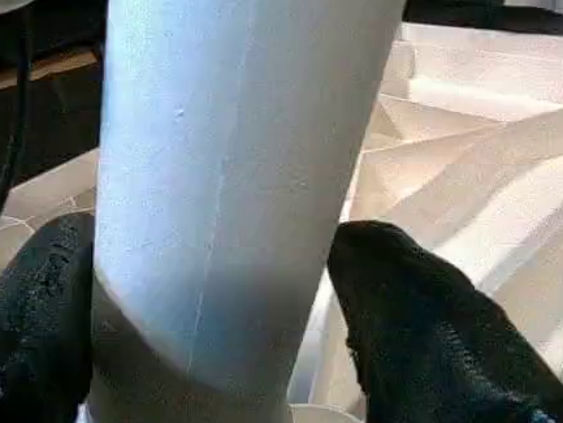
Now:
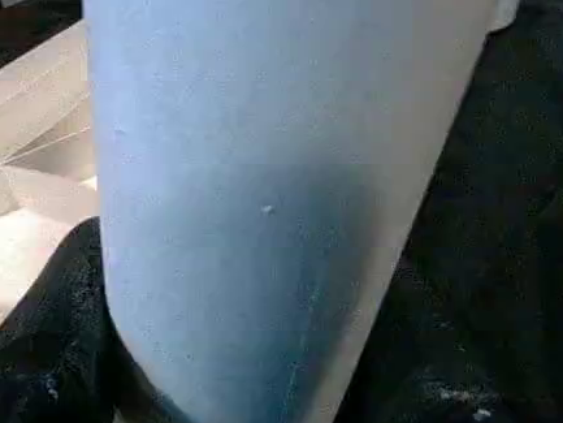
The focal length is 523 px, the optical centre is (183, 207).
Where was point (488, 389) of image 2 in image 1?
on the gripper
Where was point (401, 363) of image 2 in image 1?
on the gripper
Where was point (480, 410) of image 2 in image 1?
moved
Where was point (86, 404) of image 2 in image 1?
on the gripper
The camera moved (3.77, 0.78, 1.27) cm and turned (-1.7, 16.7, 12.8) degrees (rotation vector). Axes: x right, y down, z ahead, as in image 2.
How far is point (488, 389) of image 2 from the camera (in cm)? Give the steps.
Same point in image 1: it moves with the camera, so can't triangulate
Estimated depth ≈ 6.2 cm
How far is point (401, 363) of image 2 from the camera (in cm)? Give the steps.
Same point in image 1: it moves with the camera, so can't triangulate
Estimated depth ≈ 7.0 cm
